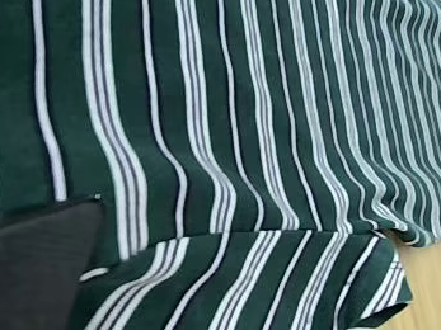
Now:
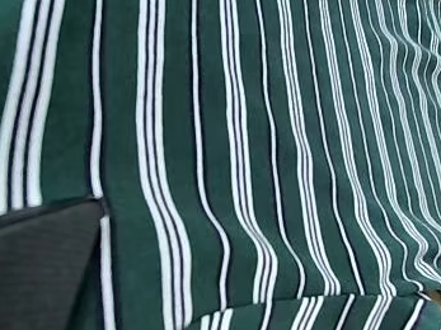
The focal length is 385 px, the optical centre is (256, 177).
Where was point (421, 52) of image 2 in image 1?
out of view
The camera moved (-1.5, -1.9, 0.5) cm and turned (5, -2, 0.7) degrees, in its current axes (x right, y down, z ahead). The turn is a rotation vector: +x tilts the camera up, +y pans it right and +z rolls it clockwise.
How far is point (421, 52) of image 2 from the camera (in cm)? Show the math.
Same point in image 1: out of view, so can't triangulate
Depth ≈ 31.7 cm
